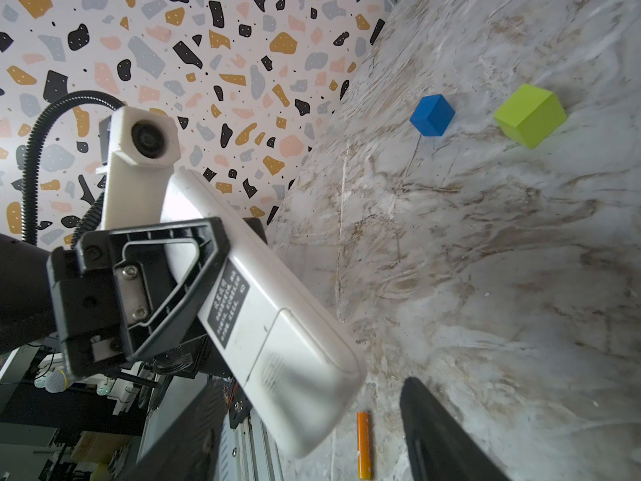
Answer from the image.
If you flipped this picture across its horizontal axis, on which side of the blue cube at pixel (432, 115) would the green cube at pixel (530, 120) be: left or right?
Right
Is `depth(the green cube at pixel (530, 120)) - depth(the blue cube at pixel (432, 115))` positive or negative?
Negative
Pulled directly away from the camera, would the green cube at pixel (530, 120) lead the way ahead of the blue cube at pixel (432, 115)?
No
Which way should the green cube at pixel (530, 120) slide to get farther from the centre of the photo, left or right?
Right
